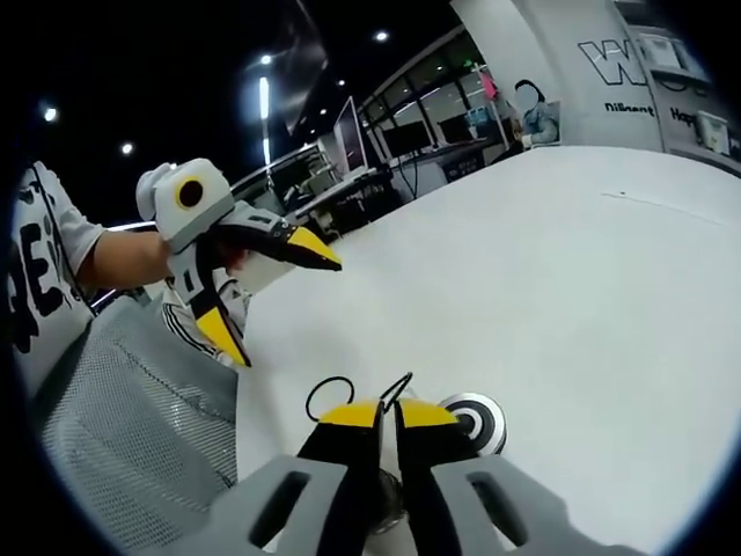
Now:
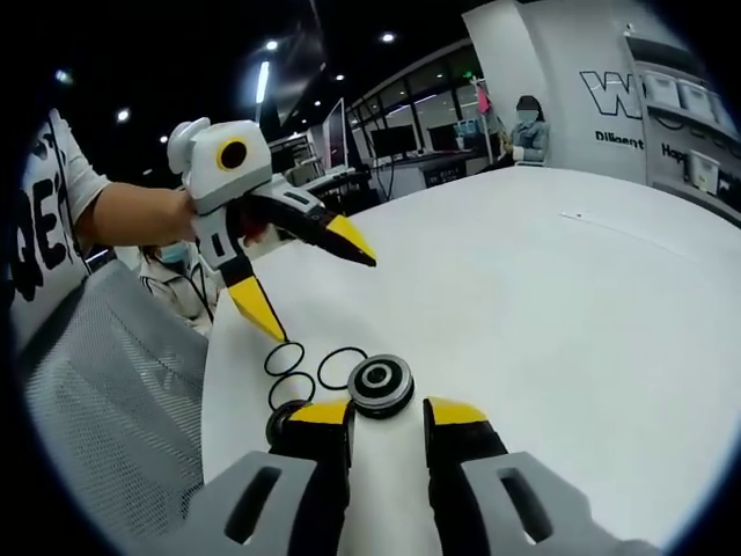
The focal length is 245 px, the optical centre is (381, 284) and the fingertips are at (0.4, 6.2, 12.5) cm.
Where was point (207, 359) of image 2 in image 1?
[237, 395]
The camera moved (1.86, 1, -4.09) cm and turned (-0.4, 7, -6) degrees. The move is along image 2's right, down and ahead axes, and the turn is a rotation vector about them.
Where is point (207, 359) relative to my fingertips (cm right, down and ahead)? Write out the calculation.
Same point in image 1: (237, 395)
Lens distortion: too large to triangulate
Estimated depth ≈ 23.7 cm
Right of the camera ≈ -21.5 cm
Down from the camera ≈ 9.3 cm
From the fingertips = (right, down, depth) − fingertips = (-21.5, 9.3, 23.7) − (0.4, 6.2, 12.5) = (-21.9, 3.1, 11.2) cm
Between the fingers? no
